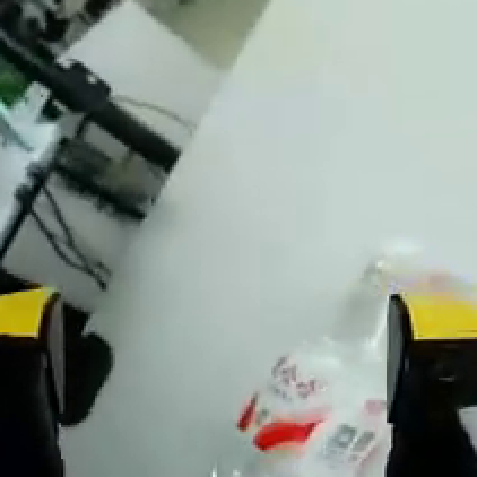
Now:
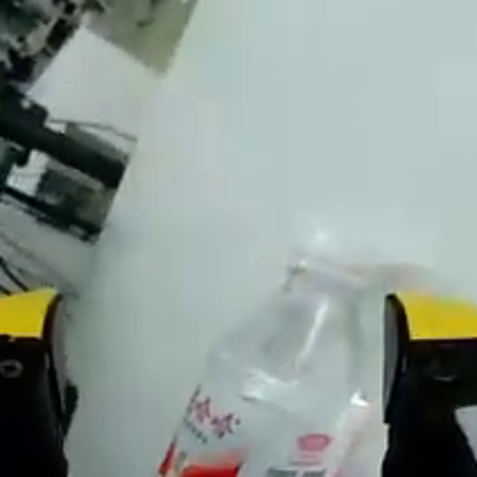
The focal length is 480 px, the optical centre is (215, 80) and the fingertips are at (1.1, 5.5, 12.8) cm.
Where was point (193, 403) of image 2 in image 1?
[277, 369]
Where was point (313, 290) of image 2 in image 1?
[383, 285]
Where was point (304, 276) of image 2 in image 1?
[379, 275]
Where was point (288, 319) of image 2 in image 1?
[351, 309]
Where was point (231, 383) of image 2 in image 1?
[316, 353]
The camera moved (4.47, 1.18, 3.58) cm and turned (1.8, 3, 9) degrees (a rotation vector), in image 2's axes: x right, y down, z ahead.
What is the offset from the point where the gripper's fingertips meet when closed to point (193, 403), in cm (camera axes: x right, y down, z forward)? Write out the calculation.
Match in image 1: (277, 369)
Lens distortion: too large to triangulate
Depth by eye: about 13.8 cm
Right of the camera: about -0.8 cm
Down from the camera: about 11.2 cm
Offset = (right, down, depth) - fingertips = (-0.8, 11.2, 13.8) - (1.1, 5.5, 12.8) = (-1.9, 5.7, 1.0) cm
Would the fingertips close on that exact spot? no
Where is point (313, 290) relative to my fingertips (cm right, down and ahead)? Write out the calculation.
Match in image 1: (383, 285)
Lens distortion: too large to triangulate
Depth by eye: about 14.7 cm
Right of the camera: about 3.3 cm
Down from the camera: about 7.0 cm
Offset = (right, down, depth) - fingertips = (3.3, 7.0, 14.7) - (1.1, 5.5, 12.8) = (2.2, 1.5, 1.9) cm
Would the fingertips close on that exact spot? no
